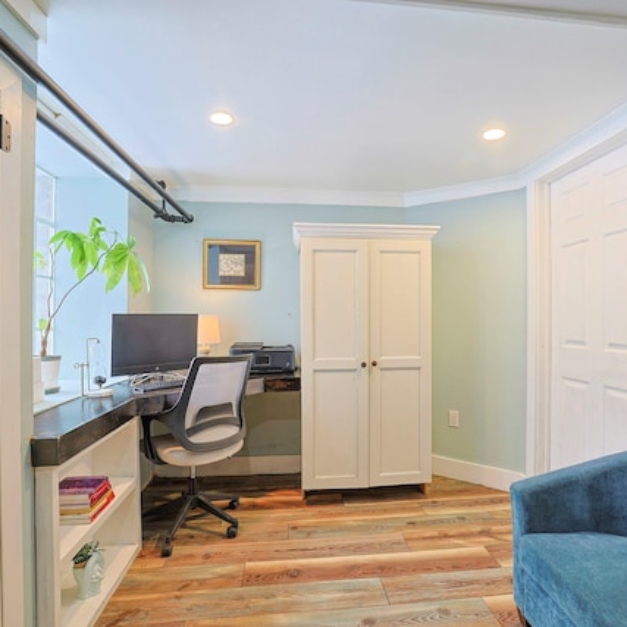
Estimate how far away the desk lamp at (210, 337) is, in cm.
286.7
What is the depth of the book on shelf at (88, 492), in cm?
162.1
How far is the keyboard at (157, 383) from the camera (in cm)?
230.7
